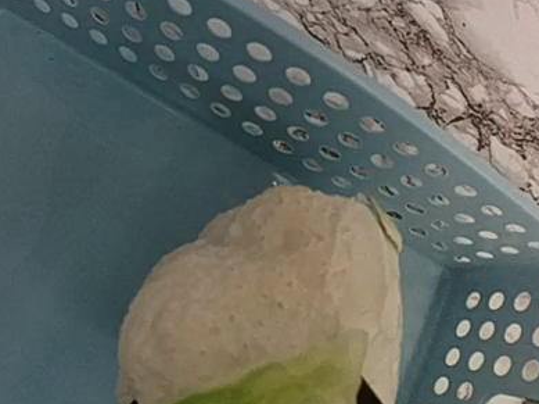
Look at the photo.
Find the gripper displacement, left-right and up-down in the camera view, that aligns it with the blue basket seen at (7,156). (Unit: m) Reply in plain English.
I'd say 0.104 metres to the left and 0.012 metres up.
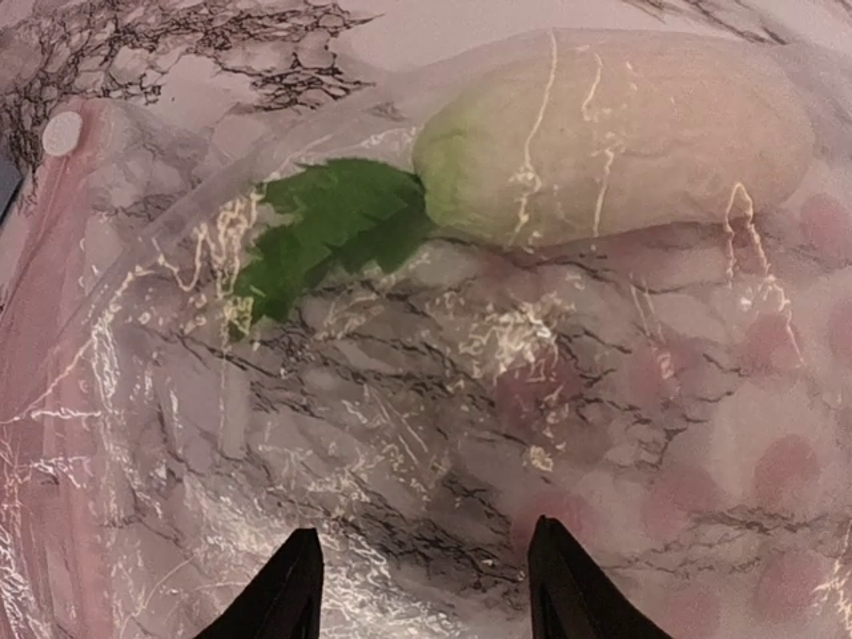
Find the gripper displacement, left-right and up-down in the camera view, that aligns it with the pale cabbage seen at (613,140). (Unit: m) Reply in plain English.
I'd say 0.042 metres to the right and 0.082 metres up.
